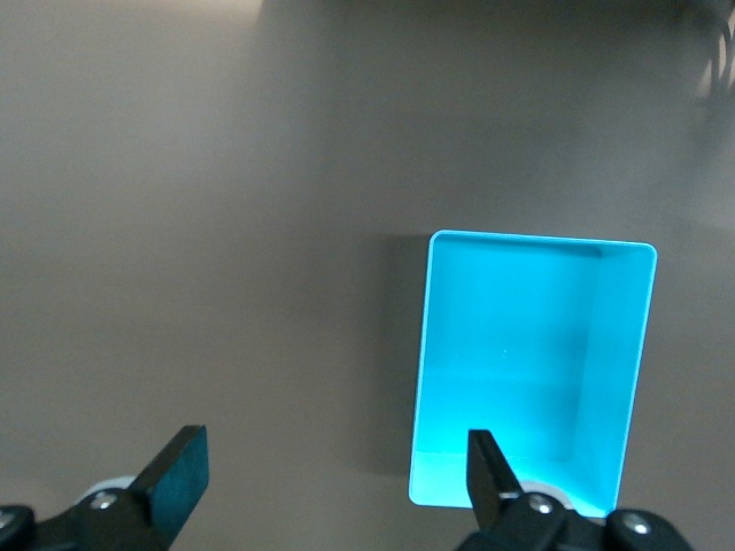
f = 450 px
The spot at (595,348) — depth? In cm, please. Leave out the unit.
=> 57
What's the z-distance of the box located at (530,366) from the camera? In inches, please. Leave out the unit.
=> 23
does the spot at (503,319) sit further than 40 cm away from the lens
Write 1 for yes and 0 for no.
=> 1
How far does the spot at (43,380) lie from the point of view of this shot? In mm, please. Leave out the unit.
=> 598
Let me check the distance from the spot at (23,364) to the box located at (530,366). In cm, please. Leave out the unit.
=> 68
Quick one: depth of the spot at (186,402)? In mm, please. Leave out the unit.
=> 599
